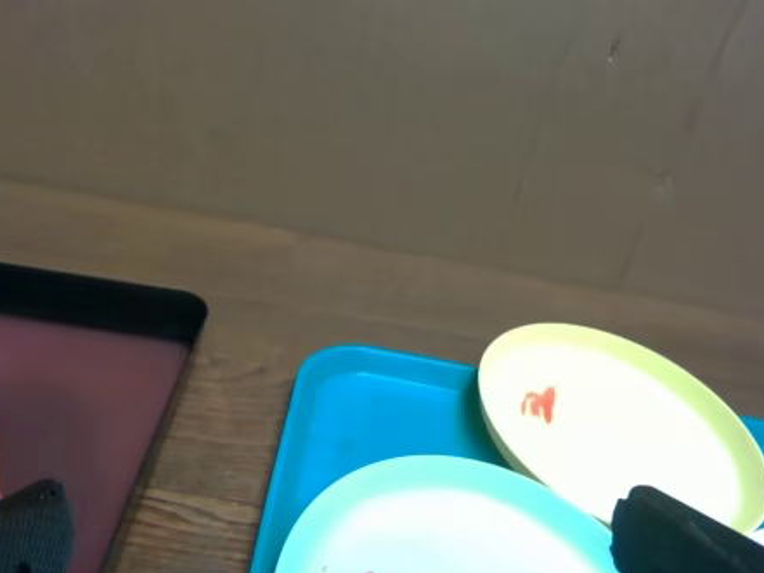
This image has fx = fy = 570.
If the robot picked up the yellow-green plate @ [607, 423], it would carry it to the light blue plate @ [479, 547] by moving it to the left in the frame.
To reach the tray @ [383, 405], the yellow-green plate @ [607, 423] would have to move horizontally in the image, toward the left.
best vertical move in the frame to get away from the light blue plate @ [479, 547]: up
